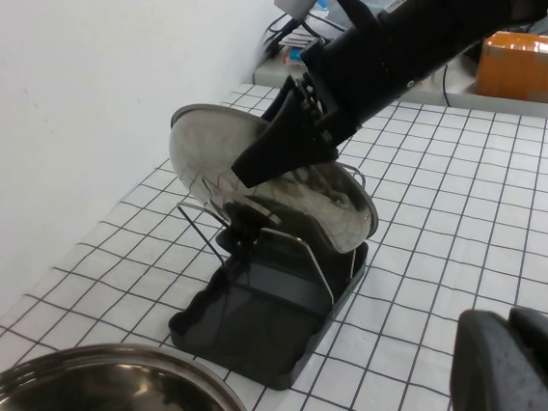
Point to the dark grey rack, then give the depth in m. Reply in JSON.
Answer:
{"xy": [254, 338], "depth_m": 0.597}

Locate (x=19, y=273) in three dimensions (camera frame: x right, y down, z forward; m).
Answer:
(-0.284, 0.076, 0.654)

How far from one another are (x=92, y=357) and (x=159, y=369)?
0.163ft

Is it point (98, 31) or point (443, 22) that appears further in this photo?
point (98, 31)

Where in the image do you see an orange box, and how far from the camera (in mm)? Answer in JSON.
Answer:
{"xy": [523, 57], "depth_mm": 953}

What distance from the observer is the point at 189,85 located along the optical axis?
0.93m

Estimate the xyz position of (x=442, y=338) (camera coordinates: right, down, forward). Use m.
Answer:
(0.169, 0.133, 0.588)

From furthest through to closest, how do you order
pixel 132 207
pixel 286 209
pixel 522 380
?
pixel 132 207 > pixel 286 209 > pixel 522 380

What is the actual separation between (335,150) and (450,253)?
1.101ft

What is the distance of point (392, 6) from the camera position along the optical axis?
392 mm

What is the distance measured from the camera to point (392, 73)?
393 mm

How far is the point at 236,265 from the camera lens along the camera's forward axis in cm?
68.9

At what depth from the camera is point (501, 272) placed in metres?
0.67

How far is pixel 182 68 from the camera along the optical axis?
90.2 centimetres

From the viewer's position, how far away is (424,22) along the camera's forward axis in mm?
379

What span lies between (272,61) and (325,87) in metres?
0.83

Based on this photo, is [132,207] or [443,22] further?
[132,207]

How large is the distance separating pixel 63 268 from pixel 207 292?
0.20 meters

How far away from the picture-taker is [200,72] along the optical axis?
960 mm

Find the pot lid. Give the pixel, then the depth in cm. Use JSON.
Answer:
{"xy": [206, 155], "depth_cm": 51.0}
